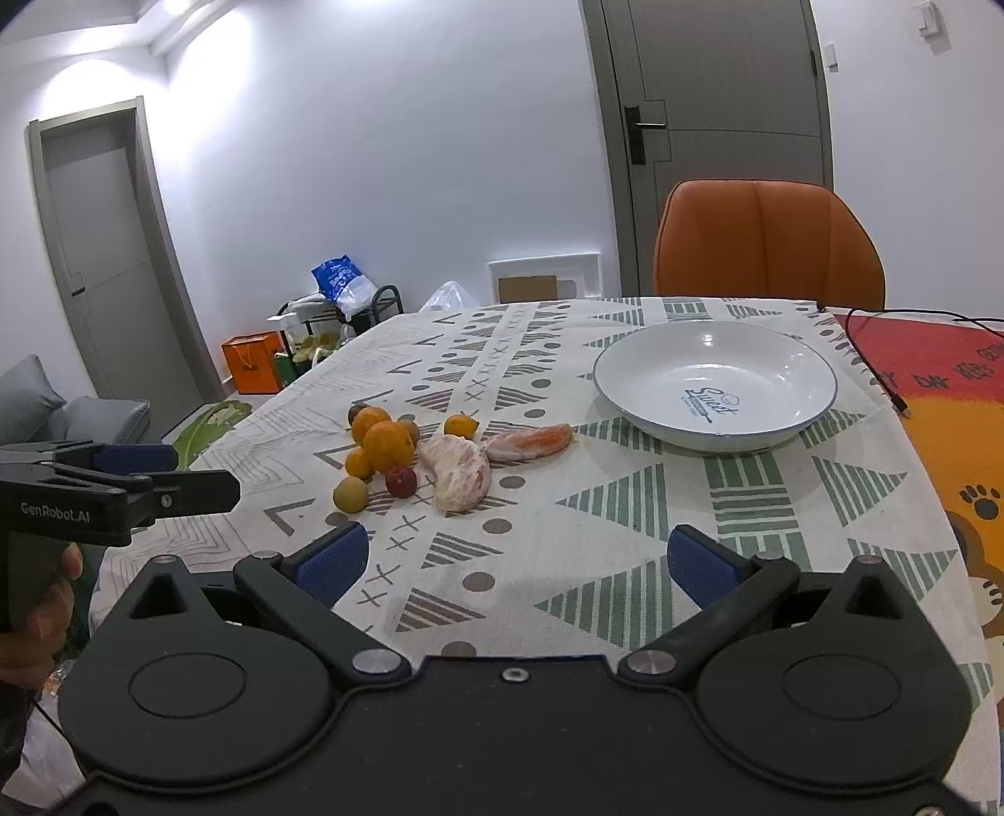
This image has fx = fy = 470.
1. Measure the straight-line distance from the large orange seen at (x=388, y=445) to the white plate seen at (x=713, y=386). Measure in millimetres. Return JSON.
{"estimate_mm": 281}
2. Please check if the large orange seen at (x=388, y=445)'s width goes beyond 20 millimeters. Return JSON.
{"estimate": true}
